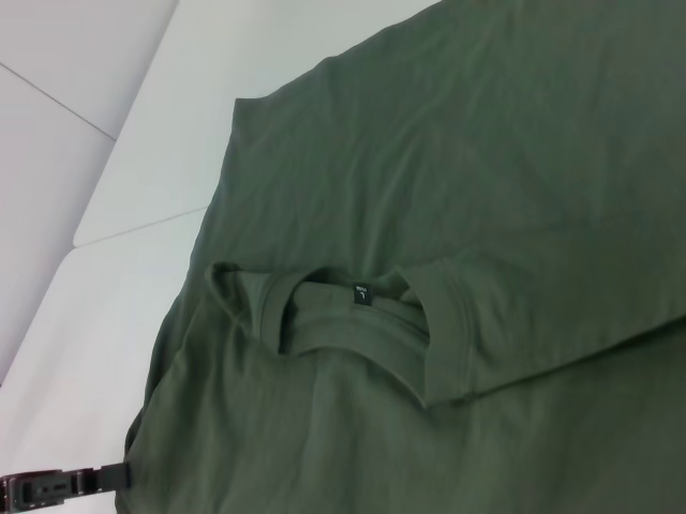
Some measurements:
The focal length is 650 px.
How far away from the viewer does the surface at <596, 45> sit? The depth is 16.3 in.
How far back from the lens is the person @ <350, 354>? I can't tell, because I don't see any person.
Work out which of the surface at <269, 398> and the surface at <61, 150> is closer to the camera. The surface at <269, 398> is closest.
